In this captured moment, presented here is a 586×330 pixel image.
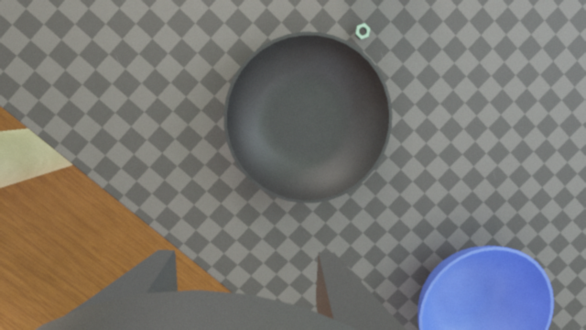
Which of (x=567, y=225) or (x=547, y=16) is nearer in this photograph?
(x=547, y=16)

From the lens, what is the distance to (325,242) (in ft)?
1.292

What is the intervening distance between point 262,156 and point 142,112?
0.410 feet

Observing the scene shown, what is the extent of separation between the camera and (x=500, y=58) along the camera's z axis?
0.379m

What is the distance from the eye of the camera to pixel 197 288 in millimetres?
1008

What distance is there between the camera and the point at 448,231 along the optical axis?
0.405 metres

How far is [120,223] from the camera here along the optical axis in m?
0.978

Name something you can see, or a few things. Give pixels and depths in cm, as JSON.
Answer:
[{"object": "bowl", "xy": [308, 117], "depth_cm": 36.6}, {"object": "nut", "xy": [357, 31], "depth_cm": 35.4}]

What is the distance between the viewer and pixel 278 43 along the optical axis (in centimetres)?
32.6

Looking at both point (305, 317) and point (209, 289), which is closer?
point (305, 317)

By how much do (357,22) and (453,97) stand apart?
0.128m

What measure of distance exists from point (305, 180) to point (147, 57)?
19.3 cm

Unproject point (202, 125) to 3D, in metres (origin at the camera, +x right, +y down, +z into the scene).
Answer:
(-0.090, -0.040, 0.362)

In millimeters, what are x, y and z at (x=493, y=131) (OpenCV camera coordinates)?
(217, -36, 391)

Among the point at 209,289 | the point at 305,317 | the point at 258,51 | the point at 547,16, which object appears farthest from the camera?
the point at 209,289

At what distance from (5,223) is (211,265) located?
21.32 inches

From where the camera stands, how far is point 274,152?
0.367m

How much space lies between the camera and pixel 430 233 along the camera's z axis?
0.403 metres
